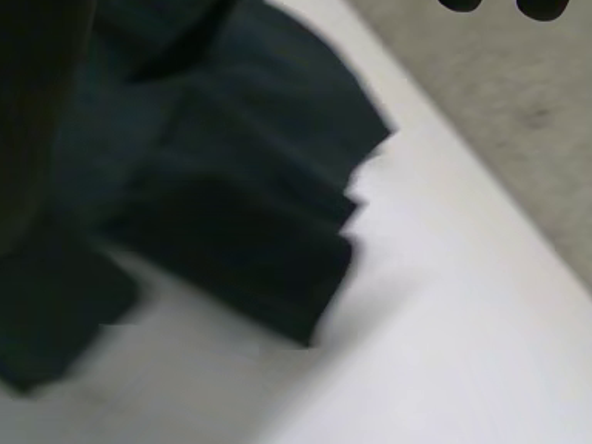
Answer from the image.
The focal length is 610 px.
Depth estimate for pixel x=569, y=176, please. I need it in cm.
approximately 55.8 cm
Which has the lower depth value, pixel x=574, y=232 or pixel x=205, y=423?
pixel x=205, y=423
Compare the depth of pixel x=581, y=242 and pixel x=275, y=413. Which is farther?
pixel x=581, y=242
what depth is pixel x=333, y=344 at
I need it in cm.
approximately 26.7 cm
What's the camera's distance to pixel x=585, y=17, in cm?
approximately 52.3 cm
